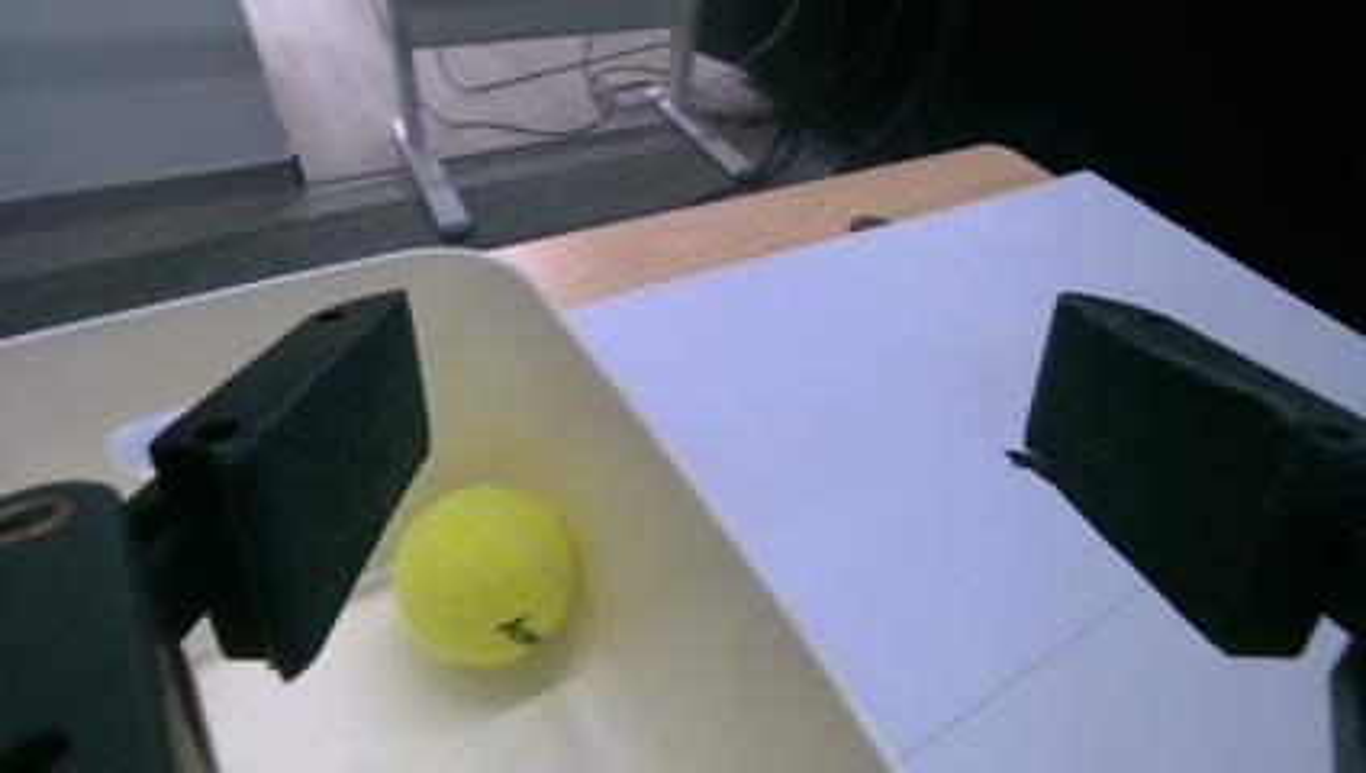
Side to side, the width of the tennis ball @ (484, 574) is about 6.6 centimetres.
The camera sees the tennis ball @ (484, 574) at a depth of 24.3 centimetres.
